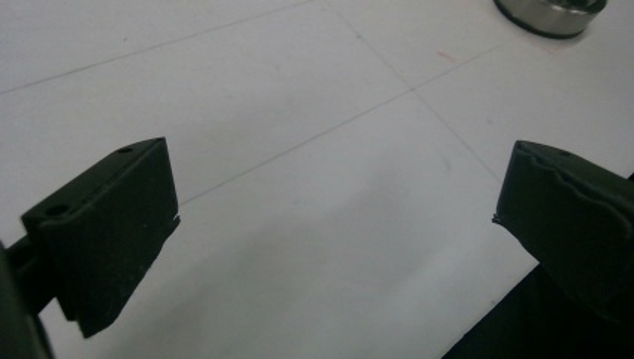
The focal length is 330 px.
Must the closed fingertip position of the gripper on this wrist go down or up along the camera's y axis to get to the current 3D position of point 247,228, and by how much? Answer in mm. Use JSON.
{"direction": "down", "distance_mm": 25}

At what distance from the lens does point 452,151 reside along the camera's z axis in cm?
17.2

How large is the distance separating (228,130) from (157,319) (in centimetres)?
8.6

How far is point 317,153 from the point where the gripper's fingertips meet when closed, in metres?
0.05

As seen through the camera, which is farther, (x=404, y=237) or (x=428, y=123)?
(x=428, y=123)

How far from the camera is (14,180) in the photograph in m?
0.13

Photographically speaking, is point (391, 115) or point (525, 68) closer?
point (391, 115)

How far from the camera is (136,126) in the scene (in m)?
0.15

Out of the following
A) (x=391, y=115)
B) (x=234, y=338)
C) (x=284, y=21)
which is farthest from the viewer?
(x=284, y=21)

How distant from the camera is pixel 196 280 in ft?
0.41

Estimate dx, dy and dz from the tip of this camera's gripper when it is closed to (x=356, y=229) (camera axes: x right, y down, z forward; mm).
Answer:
(13, 27, 36)

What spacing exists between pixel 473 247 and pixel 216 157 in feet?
0.41

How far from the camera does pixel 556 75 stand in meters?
0.22

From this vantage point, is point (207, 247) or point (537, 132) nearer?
point (207, 247)

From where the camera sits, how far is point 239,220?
138mm

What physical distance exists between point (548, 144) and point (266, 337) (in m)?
0.18

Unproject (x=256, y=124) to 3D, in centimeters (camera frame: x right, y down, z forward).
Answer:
(-3.0, -2.7, 16.2)

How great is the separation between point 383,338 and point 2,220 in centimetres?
15.2

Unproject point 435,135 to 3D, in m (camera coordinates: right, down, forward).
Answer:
(0.064, -0.024, 0.176)

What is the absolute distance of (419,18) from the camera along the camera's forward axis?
0.728ft

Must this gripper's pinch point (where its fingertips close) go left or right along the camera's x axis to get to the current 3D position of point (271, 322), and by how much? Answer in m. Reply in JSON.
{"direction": "left", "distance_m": 0.022}

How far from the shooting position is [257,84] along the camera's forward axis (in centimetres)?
17.4

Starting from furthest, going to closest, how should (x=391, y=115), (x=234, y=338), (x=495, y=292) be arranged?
(x=391, y=115) > (x=495, y=292) > (x=234, y=338)

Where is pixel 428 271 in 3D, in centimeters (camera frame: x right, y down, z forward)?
(4.8, 3.9, 13.9)

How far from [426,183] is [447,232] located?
0.085ft

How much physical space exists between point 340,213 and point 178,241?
6.8 cm

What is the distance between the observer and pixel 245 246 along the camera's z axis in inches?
5.24
